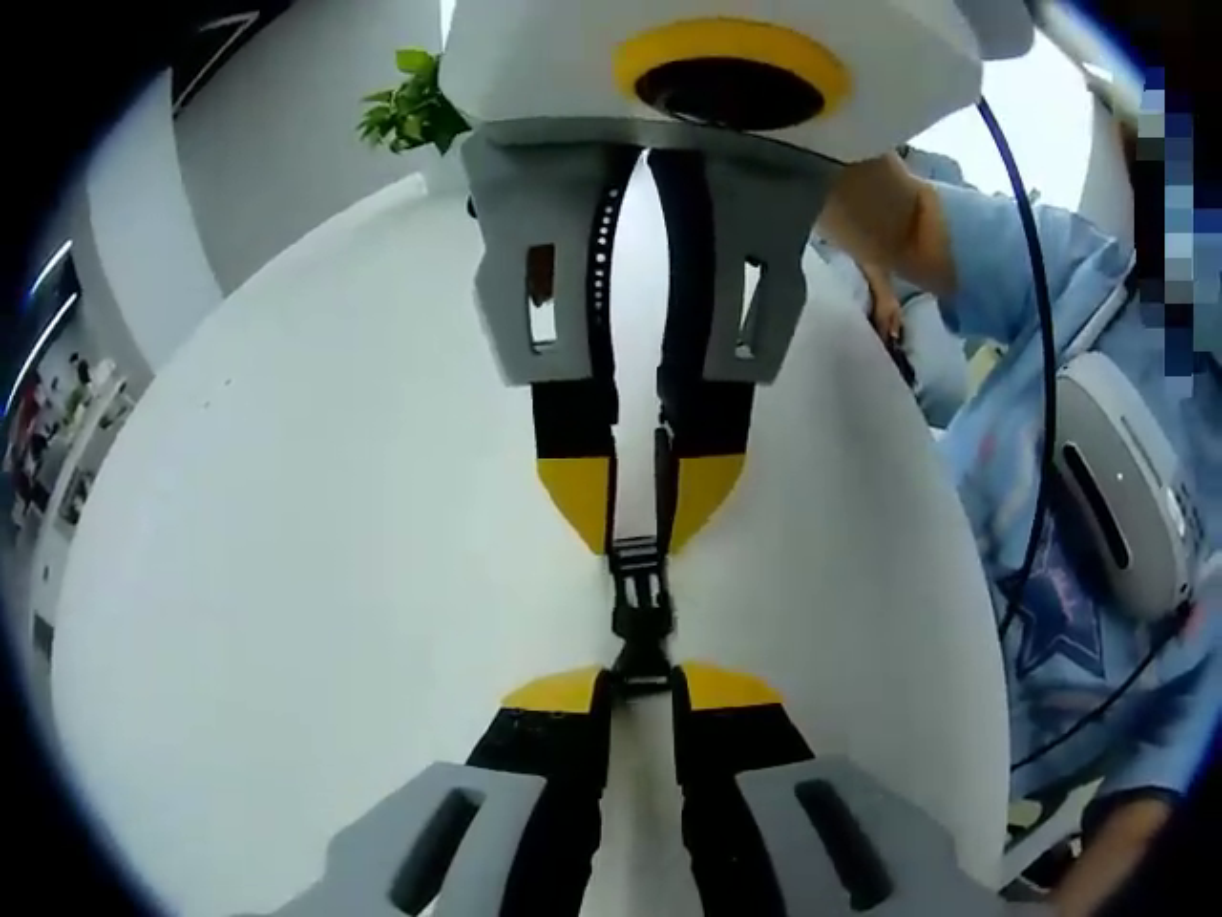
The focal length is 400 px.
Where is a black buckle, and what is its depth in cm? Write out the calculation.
Position in the image: (642, 616)
Opposite edges: (613, 617), (672, 614)
Size in the image = sqrt((672 - 613)^2 + (617 - 614)^2) = 59 px
Actual size: about 1.9 cm
Distance = focal length * actual size / size in the image = 400 * 1.9 / 59 = 12.9 cm
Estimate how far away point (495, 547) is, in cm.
14.9
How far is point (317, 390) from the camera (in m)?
0.218
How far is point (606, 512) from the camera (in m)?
0.114
